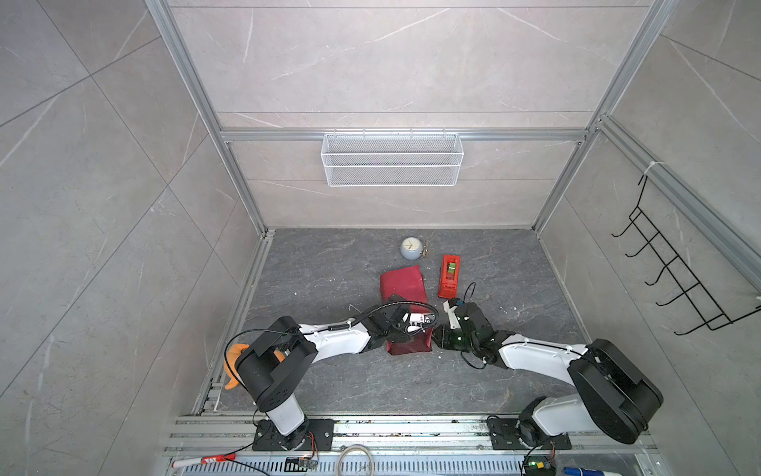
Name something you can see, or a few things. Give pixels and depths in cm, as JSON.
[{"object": "white wire mesh basket", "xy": [343, 164], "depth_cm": 95.2}, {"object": "small round white clock", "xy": [411, 248], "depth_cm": 111.0}, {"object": "aluminium front rail", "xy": [394, 446], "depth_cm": 74.2}, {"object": "coiled grey cable", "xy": [343, 447], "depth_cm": 73.1}, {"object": "black wire hook rack", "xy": [693, 290], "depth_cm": 64.3}]
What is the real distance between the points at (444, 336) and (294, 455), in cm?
48.9
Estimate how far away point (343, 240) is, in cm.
119.0
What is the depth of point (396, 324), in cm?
72.4
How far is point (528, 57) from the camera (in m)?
0.783
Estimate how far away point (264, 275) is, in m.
1.084
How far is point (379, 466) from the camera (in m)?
0.712
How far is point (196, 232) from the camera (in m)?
0.852
